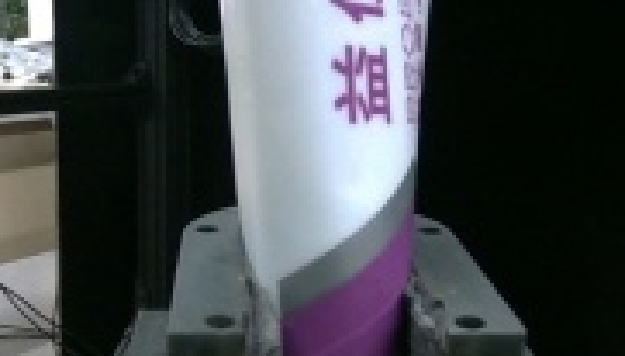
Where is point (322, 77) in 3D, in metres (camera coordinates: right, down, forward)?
(0.001, -0.011, 0.081)

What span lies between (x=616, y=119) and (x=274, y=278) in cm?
104.8

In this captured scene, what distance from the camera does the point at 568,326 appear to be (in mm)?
1116

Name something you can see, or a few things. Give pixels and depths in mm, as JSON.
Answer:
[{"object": "tube", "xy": [333, 63], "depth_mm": 81}]

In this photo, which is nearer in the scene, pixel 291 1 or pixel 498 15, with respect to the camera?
pixel 291 1

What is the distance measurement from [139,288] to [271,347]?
1513mm

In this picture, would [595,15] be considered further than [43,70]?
No

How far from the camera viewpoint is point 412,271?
92 mm

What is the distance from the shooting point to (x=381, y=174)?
3.29 inches

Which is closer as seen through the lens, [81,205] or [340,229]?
[340,229]

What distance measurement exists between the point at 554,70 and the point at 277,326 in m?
1.06

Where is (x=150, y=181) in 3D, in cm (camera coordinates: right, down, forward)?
(-32.2, 0.8, 146.2)

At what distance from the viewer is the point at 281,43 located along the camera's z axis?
0.08 metres

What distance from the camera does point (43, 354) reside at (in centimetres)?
193.8

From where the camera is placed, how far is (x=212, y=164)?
1455 mm

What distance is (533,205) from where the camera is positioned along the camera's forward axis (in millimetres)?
1120

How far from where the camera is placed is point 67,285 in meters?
1.50

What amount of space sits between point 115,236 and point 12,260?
413mm
